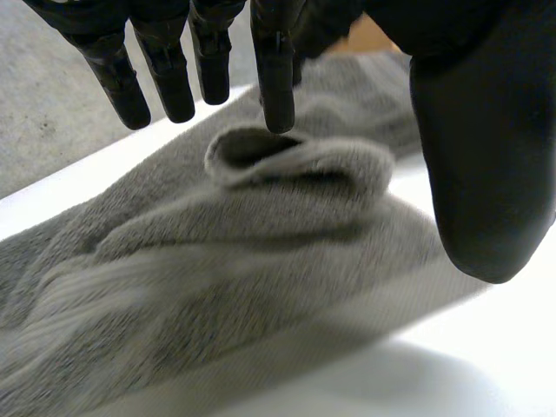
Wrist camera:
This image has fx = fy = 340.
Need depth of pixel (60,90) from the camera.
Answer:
Somewhere near 60.7 centimeters.
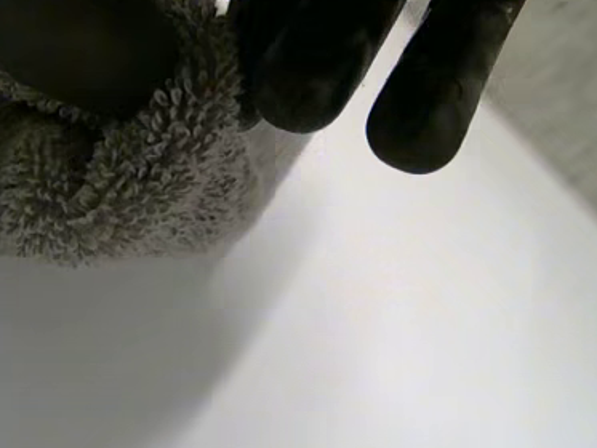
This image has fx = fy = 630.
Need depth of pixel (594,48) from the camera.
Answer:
Somewhere near 59.0 centimeters.
